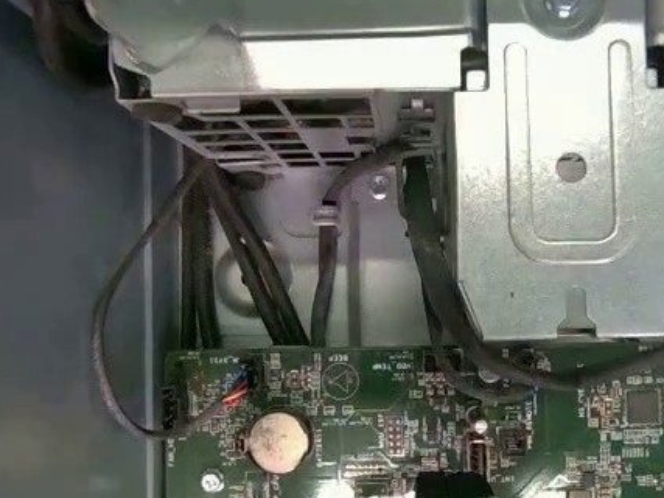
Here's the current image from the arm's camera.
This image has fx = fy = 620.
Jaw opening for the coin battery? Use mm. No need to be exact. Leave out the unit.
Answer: 21
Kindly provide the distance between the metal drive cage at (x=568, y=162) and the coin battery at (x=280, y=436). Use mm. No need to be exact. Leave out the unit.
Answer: 131
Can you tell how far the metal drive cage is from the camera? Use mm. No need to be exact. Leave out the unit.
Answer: 130
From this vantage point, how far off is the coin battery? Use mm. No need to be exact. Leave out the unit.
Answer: 203
